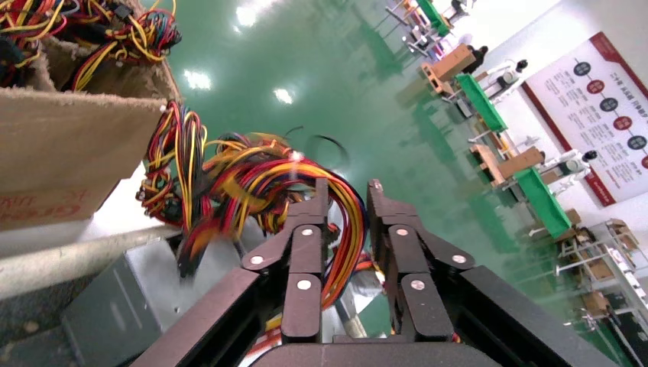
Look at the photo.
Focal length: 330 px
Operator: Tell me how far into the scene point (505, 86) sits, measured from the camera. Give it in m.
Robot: 5.095
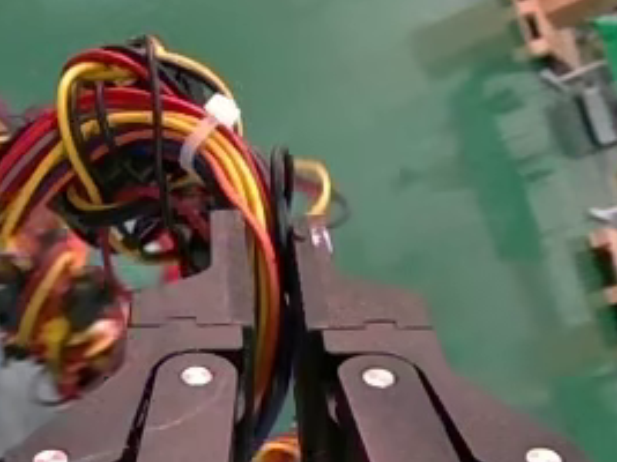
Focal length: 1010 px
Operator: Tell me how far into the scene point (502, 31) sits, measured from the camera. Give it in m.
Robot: 5.409
